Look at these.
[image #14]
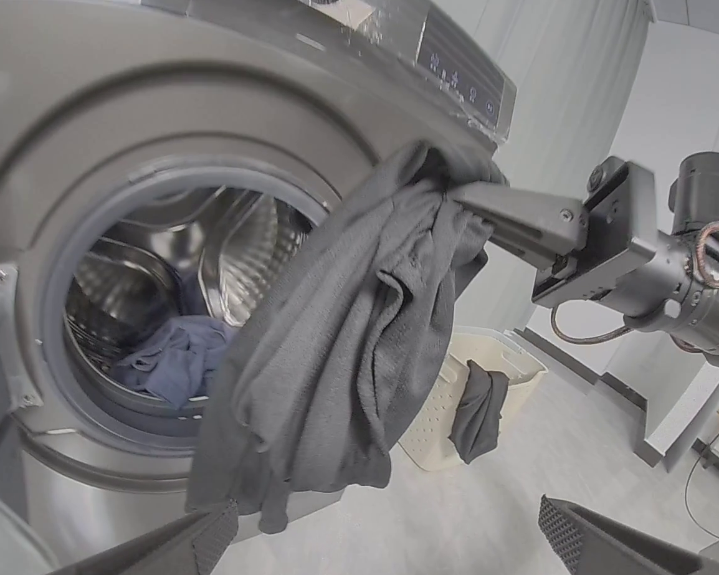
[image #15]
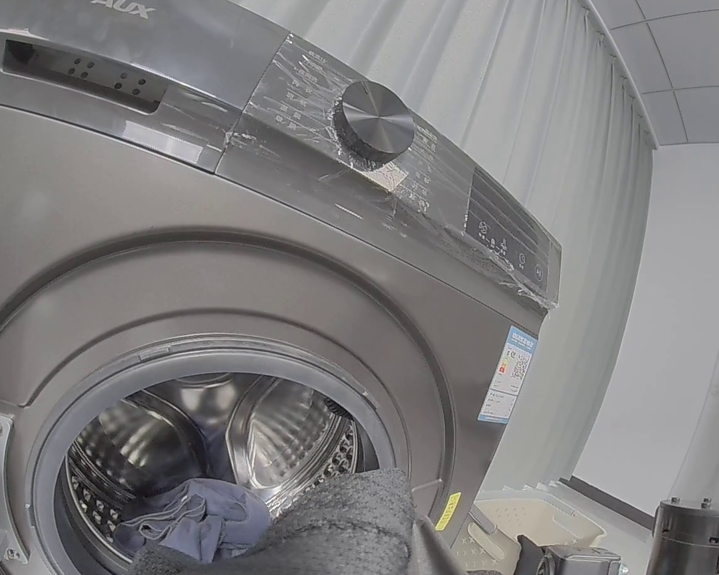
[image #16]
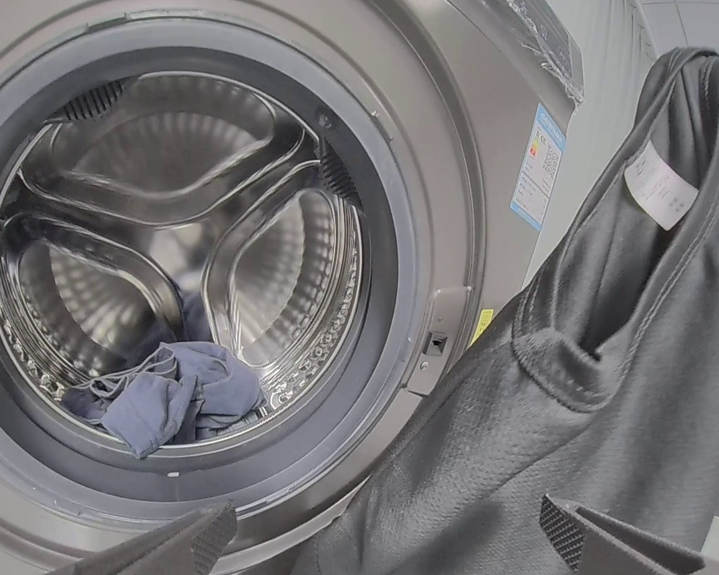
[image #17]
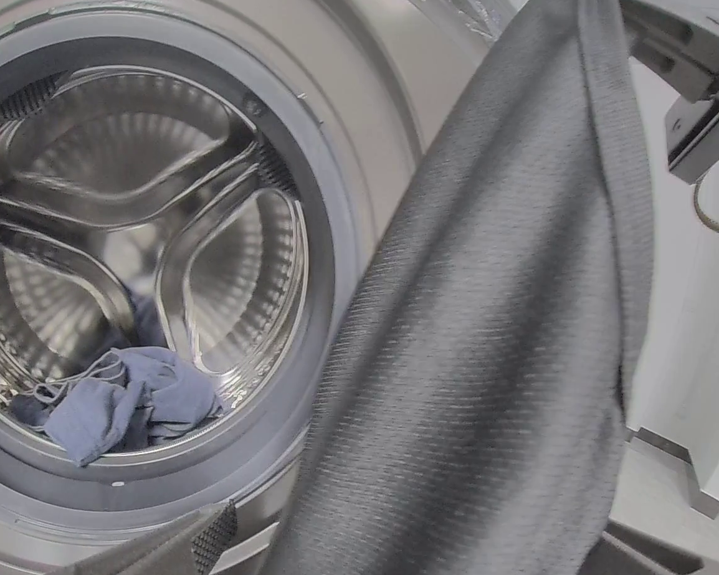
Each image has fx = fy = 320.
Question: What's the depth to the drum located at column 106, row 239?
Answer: Approximately 35.4 centimeters

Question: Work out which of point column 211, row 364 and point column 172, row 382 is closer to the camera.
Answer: Point column 172, row 382

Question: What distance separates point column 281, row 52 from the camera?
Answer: Approximately 17.3 centimeters

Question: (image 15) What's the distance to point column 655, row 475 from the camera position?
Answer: Approximately 136.2 centimeters

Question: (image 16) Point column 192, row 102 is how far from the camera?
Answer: Approximately 37.5 centimeters

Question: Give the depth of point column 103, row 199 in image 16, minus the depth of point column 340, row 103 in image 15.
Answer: 14.5 centimeters

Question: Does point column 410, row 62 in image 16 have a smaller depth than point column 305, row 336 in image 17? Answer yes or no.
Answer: Yes

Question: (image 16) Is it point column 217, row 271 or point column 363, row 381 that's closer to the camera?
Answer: Point column 363, row 381

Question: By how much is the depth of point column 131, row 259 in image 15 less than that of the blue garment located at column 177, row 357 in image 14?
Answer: 22.8 centimeters

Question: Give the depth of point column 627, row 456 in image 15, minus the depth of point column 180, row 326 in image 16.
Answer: 113.8 centimeters

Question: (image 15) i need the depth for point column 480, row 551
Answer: Approximately 48.9 centimeters

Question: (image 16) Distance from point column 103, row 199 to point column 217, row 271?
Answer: Approximately 17.7 centimeters

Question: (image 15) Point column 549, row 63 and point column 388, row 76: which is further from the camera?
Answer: Point column 549, row 63

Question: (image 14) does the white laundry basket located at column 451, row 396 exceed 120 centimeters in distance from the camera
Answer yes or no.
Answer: No

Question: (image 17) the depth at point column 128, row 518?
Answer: Approximately 16.2 centimeters

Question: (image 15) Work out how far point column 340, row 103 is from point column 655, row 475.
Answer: Approximately 260.5 centimeters

